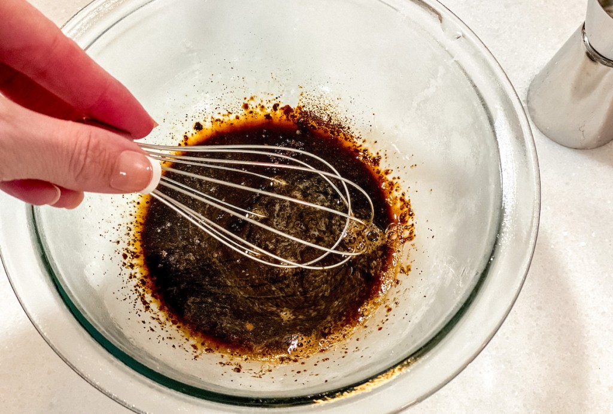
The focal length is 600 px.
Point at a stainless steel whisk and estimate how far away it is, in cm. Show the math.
Position in the image: (250, 215)
Endpoints: (139, 144), (372, 229)
Size in the image = √((372 - 139)² + (229 - 144)²) = 248 px
True size ≈ 10.0 cm
Distance from the camera = focal length × true size / size in the image = 600 × 10.0 / 248 = 24.2 cm
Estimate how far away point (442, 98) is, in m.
0.23
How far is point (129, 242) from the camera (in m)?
0.25
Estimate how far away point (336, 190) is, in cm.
25.0
